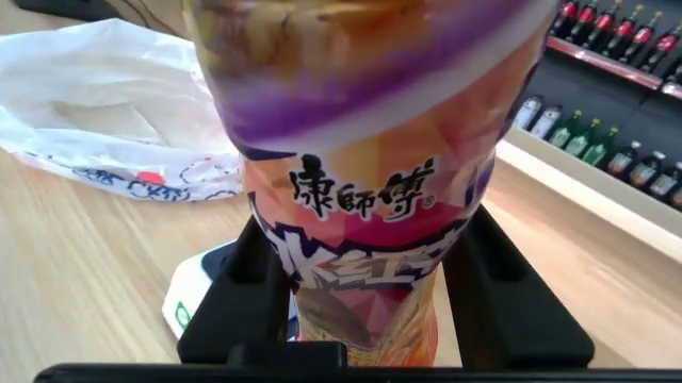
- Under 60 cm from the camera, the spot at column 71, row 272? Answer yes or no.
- yes
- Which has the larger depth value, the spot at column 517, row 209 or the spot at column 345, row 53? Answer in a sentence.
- Given the spot at column 517, row 209 and the spot at column 345, row 53, the farther one from the lens is the spot at column 517, row 209.
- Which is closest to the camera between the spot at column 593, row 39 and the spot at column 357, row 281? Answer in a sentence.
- Looking at the spot at column 593, row 39 and the spot at column 357, row 281, what sits nearer the lens is the spot at column 357, row 281.
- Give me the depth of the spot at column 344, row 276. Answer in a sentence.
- The distance from the camera to the spot at column 344, row 276 is 8.1 cm.
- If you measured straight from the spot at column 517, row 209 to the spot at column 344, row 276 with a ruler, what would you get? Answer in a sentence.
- The straight-line distance between the spot at column 517, row 209 and the spot at column 344, row 276 is 42.5 cm.
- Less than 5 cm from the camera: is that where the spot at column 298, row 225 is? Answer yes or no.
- no
